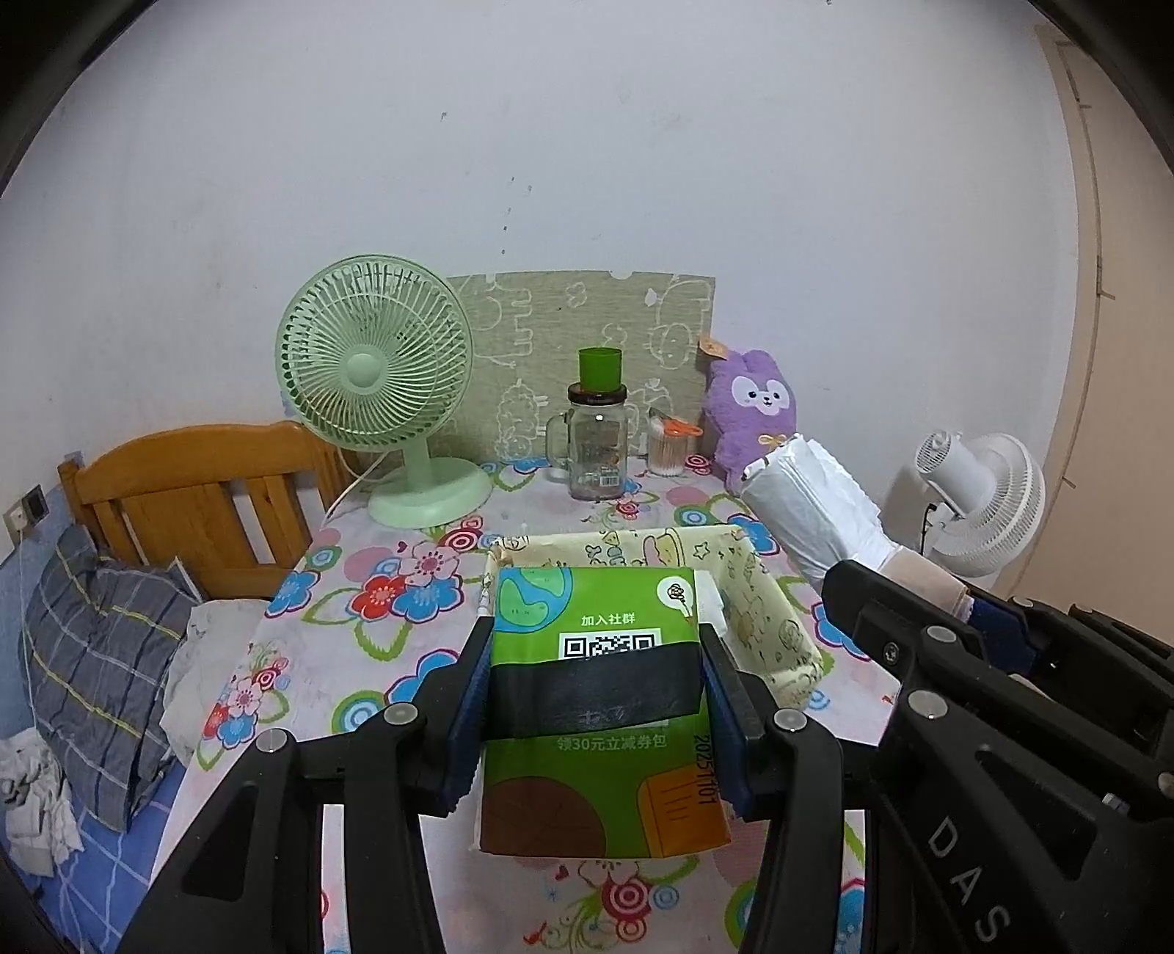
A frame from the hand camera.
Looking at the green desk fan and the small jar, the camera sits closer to the green desk fan.
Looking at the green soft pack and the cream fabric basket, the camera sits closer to the green soft pack.
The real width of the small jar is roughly 6.6 cm.
